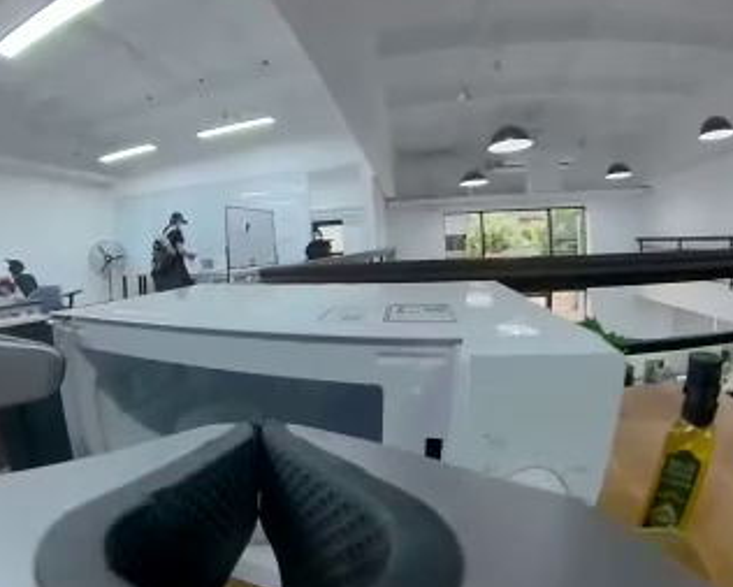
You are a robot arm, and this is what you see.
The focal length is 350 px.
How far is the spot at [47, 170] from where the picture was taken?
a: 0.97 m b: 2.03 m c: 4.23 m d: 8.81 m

c: 4.23 m

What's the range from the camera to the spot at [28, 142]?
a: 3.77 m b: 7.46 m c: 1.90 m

a: 3.77 m

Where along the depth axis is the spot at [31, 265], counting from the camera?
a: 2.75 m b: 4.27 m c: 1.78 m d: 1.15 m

b: 4.27 m

